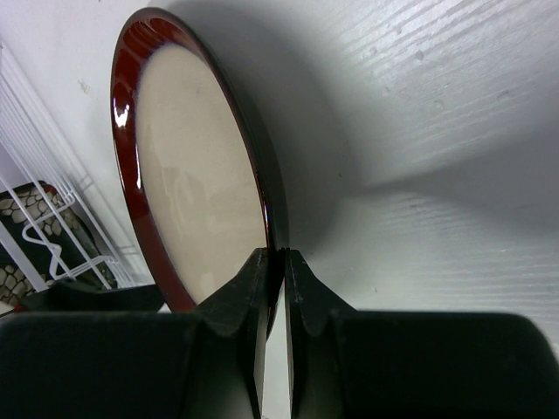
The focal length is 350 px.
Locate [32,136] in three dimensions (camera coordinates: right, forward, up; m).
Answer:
(-0.371, 0.518, 0.109)

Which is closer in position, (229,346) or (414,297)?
(229,346)

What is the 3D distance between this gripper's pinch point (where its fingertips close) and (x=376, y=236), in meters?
0.05

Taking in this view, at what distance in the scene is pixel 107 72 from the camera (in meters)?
0.27

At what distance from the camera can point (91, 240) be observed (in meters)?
0.52

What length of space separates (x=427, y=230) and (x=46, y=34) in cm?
35.9

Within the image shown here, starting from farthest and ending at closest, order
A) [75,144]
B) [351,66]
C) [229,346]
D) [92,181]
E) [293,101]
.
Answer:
[92,181] → [75,144] → [293,101] → [351,66] → [229,346]

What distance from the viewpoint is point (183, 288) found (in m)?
0.27

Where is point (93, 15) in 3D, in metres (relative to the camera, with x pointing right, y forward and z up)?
(-0.129, 0.239, 0.136)

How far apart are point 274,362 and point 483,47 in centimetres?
31.1

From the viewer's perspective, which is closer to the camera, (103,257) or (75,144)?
(75,144)

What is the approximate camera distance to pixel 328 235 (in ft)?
0.62

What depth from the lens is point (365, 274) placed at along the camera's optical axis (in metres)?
0.18

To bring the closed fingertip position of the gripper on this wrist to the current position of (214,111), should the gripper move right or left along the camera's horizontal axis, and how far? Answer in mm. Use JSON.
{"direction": "left", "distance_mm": 32}

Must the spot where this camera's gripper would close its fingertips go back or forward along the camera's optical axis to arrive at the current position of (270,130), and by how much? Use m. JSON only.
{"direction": "forward", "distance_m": 0.030}

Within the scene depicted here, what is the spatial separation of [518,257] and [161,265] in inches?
9.58

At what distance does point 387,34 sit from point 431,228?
7.8cm

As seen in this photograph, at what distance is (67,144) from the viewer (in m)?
0.43

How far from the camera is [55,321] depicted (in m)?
0.03

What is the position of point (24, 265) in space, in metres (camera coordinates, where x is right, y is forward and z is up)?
(-0.278, 0.376, -0.064)

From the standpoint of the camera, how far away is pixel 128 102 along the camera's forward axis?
0.24 m

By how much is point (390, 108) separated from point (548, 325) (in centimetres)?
10.3

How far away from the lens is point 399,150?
0.447 ft

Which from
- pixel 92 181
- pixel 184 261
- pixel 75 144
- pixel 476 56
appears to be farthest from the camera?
pixel 92 181

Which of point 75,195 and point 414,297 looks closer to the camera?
point 414,297

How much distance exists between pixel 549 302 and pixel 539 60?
0.09 meters

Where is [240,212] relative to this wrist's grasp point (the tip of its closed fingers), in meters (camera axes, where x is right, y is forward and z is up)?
(-0.020, 0.043, 0.018)
